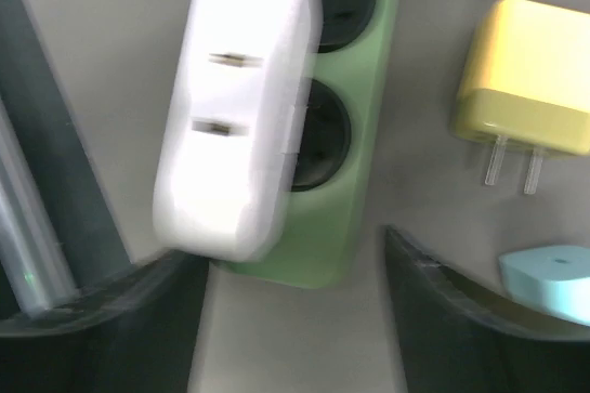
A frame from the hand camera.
### With pixel x growing to the right, is the x of the green socket strip at pixel (312, 254) minus the x of the yellow plug at pixel (536, 89) negative or positive?
negative

### In the camera image, is it false that the yellow plug at pixel (536, 89) isn't on the green socket strip at pixel (312, 254)'s left?
no

